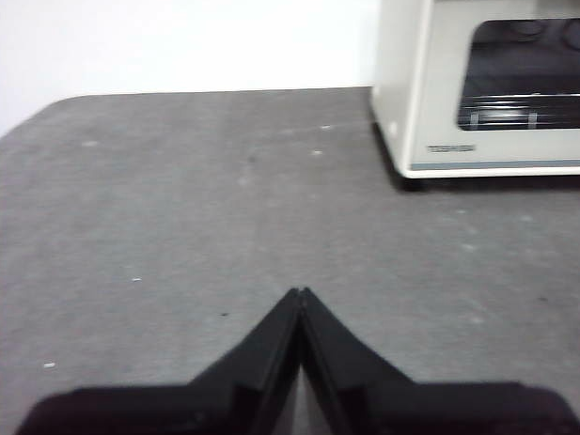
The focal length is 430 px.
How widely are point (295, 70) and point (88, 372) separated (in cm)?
56.0

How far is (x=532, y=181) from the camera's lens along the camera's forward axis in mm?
424

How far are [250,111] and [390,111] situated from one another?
25.5 centimetres

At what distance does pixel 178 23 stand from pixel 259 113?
0.20m

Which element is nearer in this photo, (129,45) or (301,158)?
(301,158)

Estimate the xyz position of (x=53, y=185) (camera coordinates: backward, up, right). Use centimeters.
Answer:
(-45.5, 3.4, -24.8)

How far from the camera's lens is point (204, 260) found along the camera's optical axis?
1.114 ft

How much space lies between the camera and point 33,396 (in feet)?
0.80

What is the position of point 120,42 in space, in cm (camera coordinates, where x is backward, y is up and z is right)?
(-67.2, 27.2, -26.3)

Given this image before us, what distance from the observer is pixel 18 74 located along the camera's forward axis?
0.70 meters

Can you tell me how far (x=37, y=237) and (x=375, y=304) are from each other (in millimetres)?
293

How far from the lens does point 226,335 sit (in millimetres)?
275

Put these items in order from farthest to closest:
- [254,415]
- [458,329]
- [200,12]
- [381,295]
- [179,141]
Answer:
[200,12] → [179,141] → [381,295] → [458,329] → [254,415]

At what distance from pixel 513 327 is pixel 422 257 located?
0.08 meters

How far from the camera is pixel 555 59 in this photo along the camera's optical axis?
333 millimetres

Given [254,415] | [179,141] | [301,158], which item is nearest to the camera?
[254,415]

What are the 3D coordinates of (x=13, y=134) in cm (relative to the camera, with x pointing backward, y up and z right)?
(-58.0, 11.1, -36.9)

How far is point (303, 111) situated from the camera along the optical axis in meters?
0.62

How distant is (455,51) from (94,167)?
388 millimetres

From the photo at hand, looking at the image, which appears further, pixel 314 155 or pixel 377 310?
pixel 314 155

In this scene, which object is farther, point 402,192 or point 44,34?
point 44,34

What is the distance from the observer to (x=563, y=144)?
1.222 ft

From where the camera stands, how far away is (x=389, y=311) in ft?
0.94
